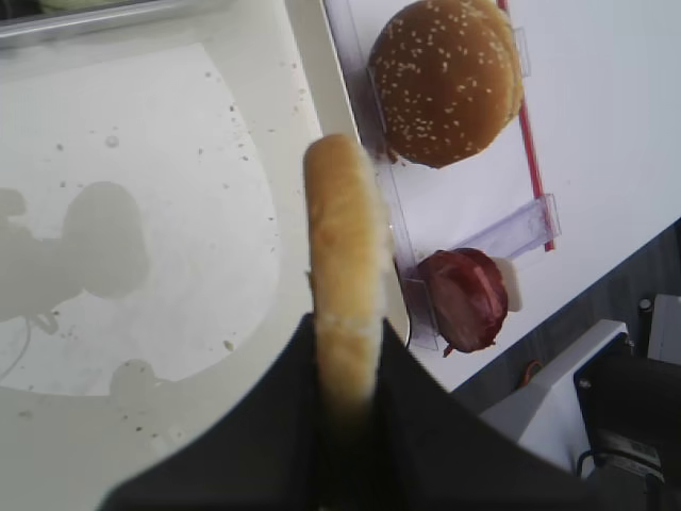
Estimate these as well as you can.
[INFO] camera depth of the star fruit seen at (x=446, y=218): no star fruit in view
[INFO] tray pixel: (x=161, y=160)
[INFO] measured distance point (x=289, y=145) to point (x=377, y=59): 69 mm
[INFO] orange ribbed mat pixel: no orange ribbed mat visible
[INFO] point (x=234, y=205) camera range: 286 mm
